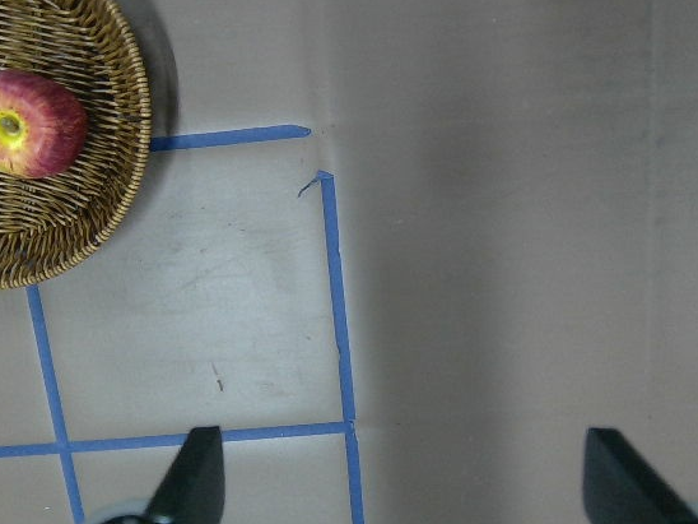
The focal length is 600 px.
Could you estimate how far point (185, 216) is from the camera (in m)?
0.442

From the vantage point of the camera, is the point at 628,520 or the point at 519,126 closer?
the point at 628,520

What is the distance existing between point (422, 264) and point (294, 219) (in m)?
0.101

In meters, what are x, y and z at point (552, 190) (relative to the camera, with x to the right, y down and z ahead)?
(0.149, -0.052, 0.435)

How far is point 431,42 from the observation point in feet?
1.343

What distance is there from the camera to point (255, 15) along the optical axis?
0.406 metres

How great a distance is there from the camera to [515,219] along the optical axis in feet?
1.446

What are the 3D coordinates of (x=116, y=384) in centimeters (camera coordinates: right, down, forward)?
(-18.5, 9.7, 47.6)

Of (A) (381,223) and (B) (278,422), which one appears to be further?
(B) (278,422)

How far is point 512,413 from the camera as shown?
0.481 m

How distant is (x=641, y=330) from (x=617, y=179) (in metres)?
0.123

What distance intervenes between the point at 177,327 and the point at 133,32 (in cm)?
21.7

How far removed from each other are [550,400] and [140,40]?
1.351ft

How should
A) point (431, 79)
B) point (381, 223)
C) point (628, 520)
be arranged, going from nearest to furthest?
point (628, 520), point (431, 79), point (381, 223)

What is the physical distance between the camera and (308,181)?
43.5 centimetres

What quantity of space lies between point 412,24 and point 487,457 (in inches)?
13.40

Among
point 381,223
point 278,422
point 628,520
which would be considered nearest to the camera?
point 628,520

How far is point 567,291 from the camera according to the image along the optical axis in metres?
0.455

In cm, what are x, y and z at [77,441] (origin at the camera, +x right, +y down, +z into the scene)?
(-22.3, 14.7, 49.0)

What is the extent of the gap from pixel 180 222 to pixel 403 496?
28.6cm

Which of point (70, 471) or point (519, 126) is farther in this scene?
point (70, 471)

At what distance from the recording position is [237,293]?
45.7 cm

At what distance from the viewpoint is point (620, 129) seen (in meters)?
0.423
